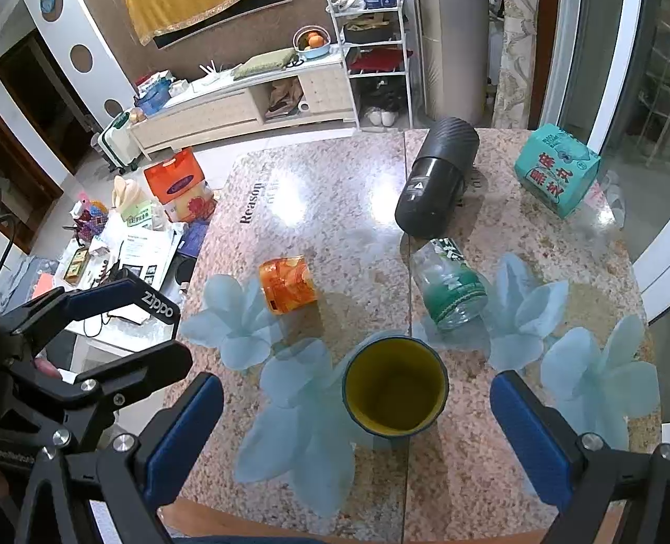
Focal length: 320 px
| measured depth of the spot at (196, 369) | 0.388 metres |
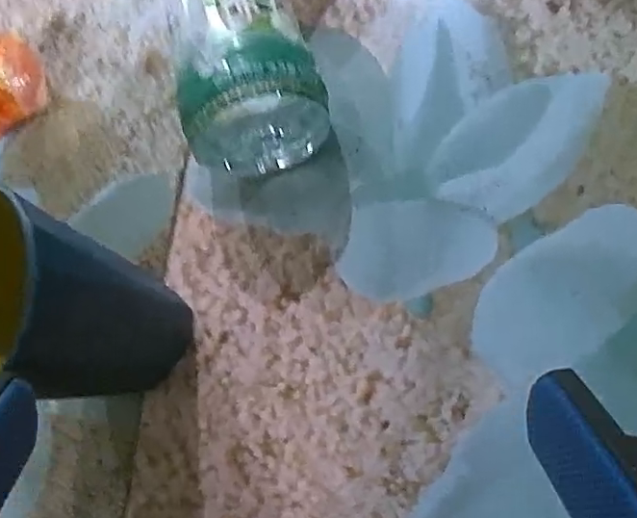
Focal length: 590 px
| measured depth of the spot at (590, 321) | 0.220 metres |
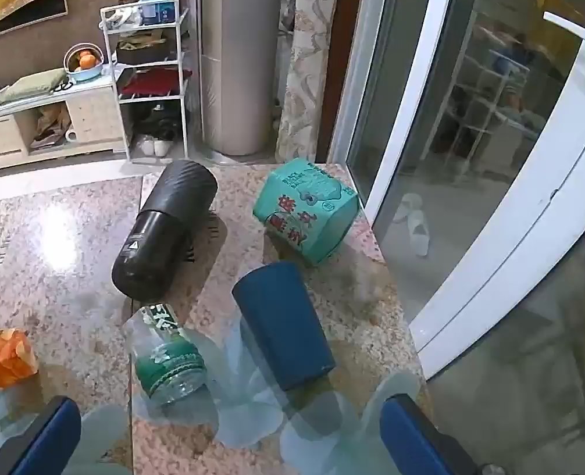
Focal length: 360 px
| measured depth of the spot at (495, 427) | 0.945 metres |
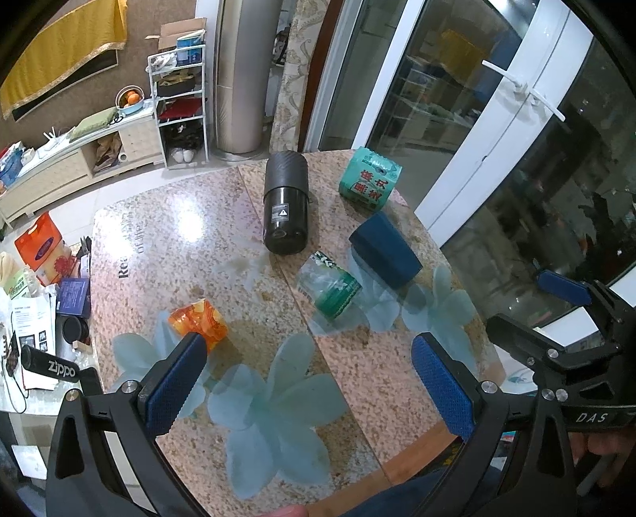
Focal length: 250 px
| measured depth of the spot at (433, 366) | 0.087 metres |
